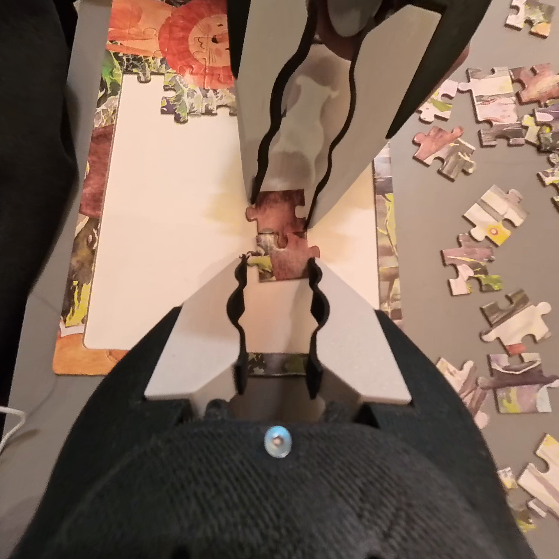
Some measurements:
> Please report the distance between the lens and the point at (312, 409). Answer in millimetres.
141 millimetres
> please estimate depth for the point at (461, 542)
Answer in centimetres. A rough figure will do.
4 centimetres
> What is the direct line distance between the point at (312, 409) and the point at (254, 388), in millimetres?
37 millimetres
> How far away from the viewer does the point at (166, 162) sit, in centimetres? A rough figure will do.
17 centimetres
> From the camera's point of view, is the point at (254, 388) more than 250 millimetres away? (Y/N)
N
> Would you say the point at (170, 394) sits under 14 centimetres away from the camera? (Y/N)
Y
